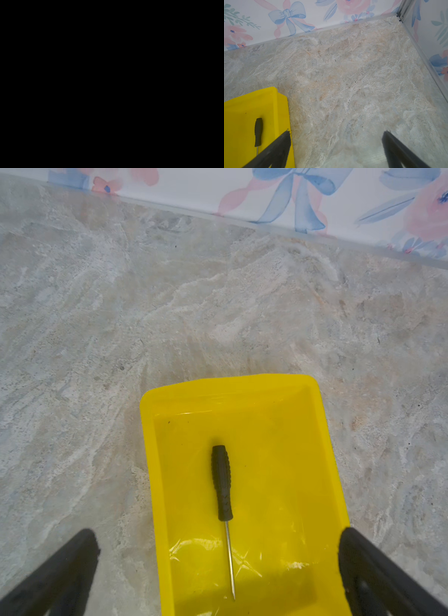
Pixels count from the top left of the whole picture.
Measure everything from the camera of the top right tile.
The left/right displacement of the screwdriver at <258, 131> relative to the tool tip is 23.1 cm to the left.
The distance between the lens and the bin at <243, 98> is 27.2 cm.
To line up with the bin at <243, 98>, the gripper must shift left.
